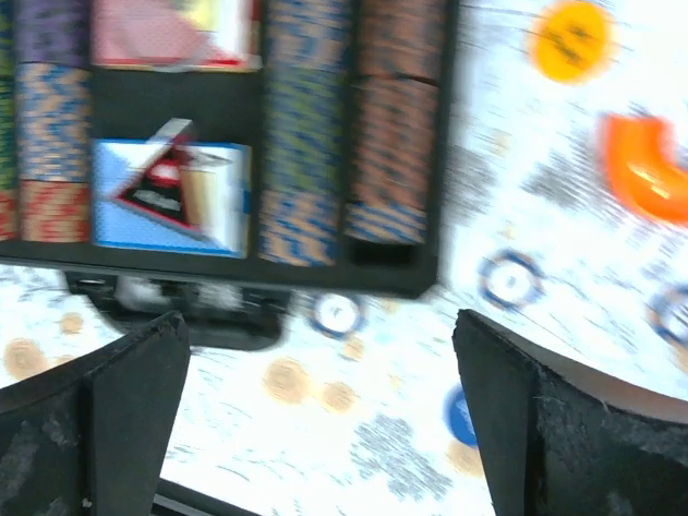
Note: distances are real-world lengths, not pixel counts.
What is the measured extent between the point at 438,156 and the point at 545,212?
0.102 meters

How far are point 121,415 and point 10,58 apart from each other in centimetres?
28.7

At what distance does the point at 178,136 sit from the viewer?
0.270 meters

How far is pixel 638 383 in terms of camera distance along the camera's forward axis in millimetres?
325

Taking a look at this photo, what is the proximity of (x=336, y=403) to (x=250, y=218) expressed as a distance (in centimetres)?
15.7

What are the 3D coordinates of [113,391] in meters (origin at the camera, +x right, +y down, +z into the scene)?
(-0.047, 0.027, 0.094)

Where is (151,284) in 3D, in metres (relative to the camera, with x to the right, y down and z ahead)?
(-0.138, 0.019, 0.330)

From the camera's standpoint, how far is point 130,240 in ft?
0.916

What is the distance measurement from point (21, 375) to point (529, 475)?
1.334ft

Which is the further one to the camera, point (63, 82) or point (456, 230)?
point (456, 230)

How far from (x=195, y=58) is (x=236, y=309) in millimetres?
166

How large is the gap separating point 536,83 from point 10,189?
34.4 cm

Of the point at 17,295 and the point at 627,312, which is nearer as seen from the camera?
the point at 627,312

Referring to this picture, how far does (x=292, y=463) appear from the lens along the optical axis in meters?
0.357

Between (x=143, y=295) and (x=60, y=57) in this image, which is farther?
(x=143, y=295)

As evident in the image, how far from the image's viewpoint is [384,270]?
0.918 feet

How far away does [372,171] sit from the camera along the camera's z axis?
259 mm

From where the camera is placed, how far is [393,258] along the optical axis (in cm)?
28.0

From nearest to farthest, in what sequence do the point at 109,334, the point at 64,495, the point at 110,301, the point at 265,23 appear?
the point at 64,495, the point at 265,23, the point at 110,301, the point at 109,334

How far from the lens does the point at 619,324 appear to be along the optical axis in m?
0.323

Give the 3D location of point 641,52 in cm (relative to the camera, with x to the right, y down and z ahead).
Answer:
(18.5, -12.8, 30.0)

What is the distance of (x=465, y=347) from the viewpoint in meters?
0.141

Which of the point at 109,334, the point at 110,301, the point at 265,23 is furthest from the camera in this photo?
the point at 109,334
